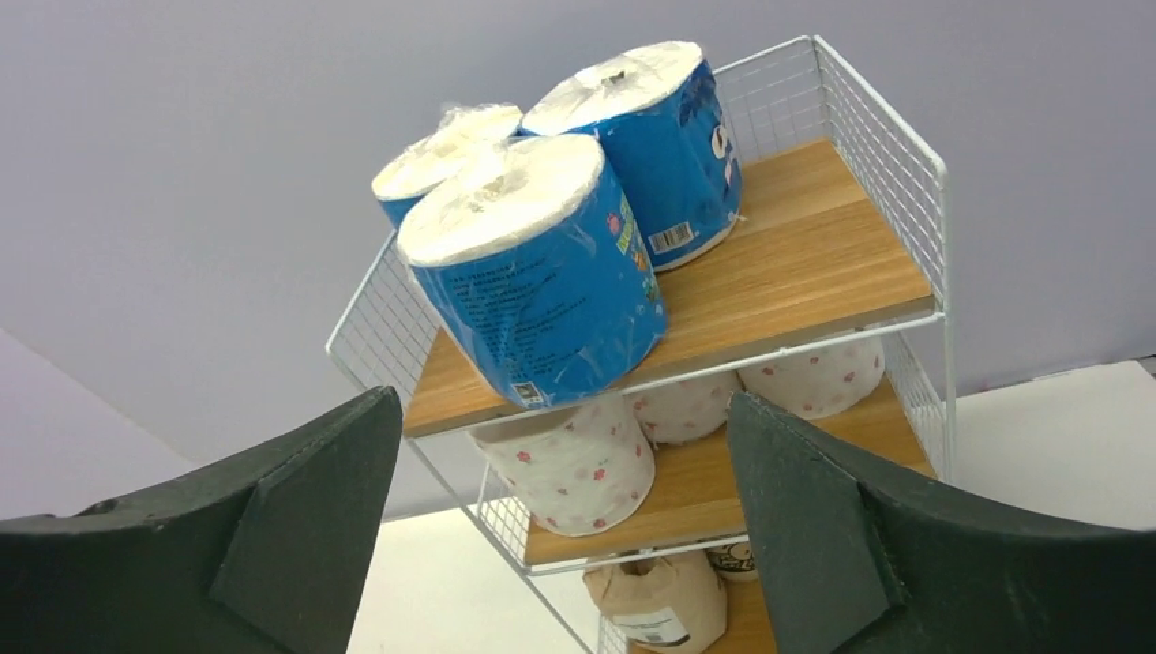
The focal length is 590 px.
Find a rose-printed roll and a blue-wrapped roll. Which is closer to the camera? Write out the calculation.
Rose-printed roll: pixel (571, 457), depth ≈ 39.1 cm
Blue-wrapped roll: pixel (520, 241), depth ≈ 25.2 cm
Comparison: 25.2 < 39.1
Answer: blue-wrapped roll
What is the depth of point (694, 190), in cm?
33.3
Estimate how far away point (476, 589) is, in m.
0.748
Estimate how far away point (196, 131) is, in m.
0.526
